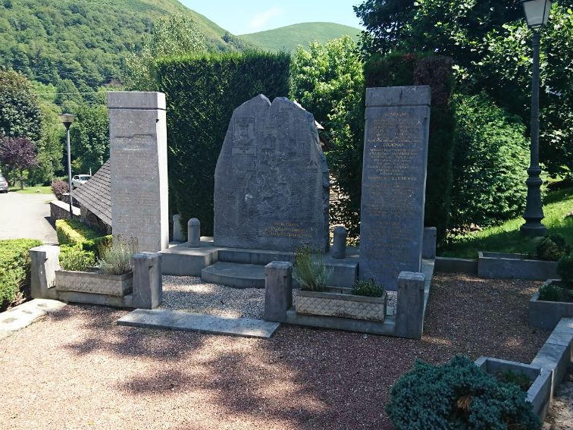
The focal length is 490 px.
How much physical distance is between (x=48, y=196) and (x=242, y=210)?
112 feet

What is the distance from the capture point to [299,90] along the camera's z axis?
35338mm

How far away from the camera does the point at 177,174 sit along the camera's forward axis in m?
15.1

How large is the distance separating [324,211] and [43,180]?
5070cm

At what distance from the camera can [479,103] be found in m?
14.8

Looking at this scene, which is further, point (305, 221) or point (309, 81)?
point (309, 81)

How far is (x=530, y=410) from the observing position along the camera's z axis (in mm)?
4007

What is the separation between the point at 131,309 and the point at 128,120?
4849mm

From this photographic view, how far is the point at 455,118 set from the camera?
1159cm

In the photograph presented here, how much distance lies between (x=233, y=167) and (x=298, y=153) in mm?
1626

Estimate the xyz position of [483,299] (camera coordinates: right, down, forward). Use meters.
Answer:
(3.58, 1.54, 8.96)

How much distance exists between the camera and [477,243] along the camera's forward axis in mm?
12717

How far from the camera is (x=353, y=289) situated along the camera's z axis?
7.58 m

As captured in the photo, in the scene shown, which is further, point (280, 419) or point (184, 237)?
point (184, 237)

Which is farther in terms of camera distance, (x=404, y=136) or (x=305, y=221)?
(x=305, y=221)

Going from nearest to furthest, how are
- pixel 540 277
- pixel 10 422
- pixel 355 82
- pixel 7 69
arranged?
pixel 10 422
pixel 540 277
pixel 355 82
pixel 7 69

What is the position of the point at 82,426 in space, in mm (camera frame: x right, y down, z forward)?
(-2023, 2101, 4811)

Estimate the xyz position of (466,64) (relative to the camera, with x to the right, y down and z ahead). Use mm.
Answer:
(6278, -5236, 17395)

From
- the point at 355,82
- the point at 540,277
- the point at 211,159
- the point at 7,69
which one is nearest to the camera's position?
the point at 540,277

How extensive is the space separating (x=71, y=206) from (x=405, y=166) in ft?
52.7

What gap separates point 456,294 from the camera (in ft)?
30.6

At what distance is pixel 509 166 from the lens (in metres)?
14.6

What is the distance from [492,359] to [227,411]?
292cm
